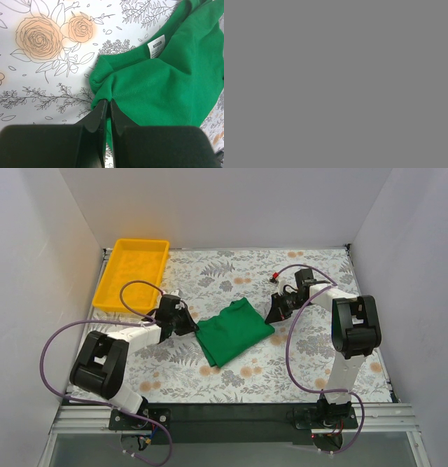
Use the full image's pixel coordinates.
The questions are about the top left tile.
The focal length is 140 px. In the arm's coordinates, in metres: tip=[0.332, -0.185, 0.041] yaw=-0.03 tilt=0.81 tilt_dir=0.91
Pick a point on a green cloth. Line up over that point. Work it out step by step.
Green cloth: pixel (105, 82)
Spot straight below the gripper: (108, 101)
Gap right in the image ~ 0.002 m
Gap up in the image ~ 0.020 m
Image right, in the arm's axes = (cos(yaw), sin(yaw)) = (cos(-0.03), sin(-0.03)) = (1.000, -0.030)
Image up, in the arm's axes = (-sin(yaw), cos(yaw)) = (0.030, 1.000)
Move = gap right * image right + gap up * image up = 0.002 * (1.000, -0.030) + 0.020 * (0.030, 1.000) = (0.003, 0.020) m
New position = tip + move = (0.332, -0.185) + (0.003, 0.020) = (0.335, -0.165) m
Length of the move = sqrt(0.003**2 + 0.020**2) = 0.02022 m
Lined up before moving (within 0.02 m)? 0.02022 >= 0.02, so no
